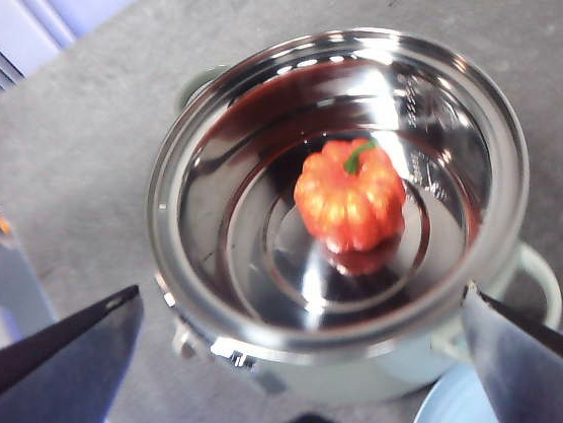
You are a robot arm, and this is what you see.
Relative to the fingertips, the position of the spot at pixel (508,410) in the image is lower.
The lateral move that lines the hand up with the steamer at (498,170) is 4 in to the right.
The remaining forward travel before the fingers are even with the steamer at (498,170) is 5 in.
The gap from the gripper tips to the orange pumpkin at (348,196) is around 7 in.
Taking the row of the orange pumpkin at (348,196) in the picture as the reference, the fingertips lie below it.
